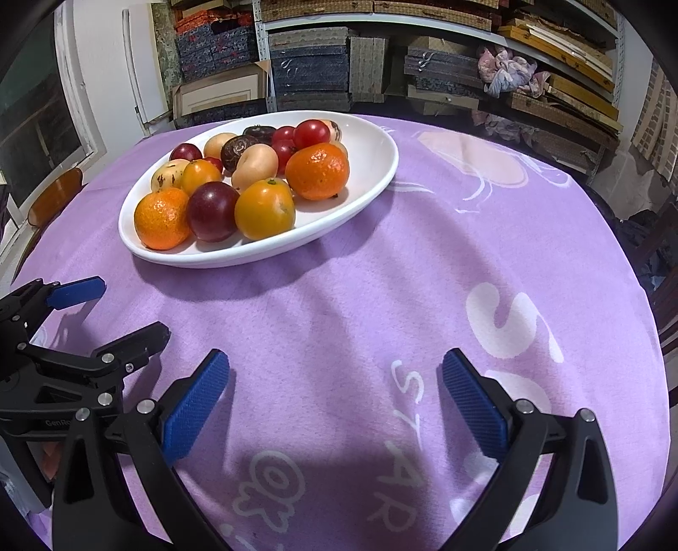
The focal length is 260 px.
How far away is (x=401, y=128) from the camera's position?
320 mm

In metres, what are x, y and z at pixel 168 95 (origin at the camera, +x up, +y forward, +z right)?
(1.118, 1.036, -1.017)

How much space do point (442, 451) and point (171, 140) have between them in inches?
24.05

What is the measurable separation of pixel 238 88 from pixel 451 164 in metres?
1.297

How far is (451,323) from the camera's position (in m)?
0.132

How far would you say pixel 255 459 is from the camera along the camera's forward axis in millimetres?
94

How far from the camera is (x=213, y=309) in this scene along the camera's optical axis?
0.146 metres

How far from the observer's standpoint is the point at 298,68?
3.196ft

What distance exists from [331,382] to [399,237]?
0.106m

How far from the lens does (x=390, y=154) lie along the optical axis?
0.189 meters

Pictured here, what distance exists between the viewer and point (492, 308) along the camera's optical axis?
0.431 feet

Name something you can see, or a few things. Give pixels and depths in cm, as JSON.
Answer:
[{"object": "orange-yellow fruit", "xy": [265, 208], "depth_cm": 13.9}]

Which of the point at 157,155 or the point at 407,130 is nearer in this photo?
the point at 407,130

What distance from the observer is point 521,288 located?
0.132 meters

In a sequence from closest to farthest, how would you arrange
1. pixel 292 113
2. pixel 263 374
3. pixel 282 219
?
pixel 263 374 → pixel 282 219 → pixel 292 113

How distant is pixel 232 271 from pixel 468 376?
14.9 cm

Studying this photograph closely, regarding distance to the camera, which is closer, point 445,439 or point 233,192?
point 445,439

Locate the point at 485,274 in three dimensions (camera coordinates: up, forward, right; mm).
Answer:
(2, 142, 93)
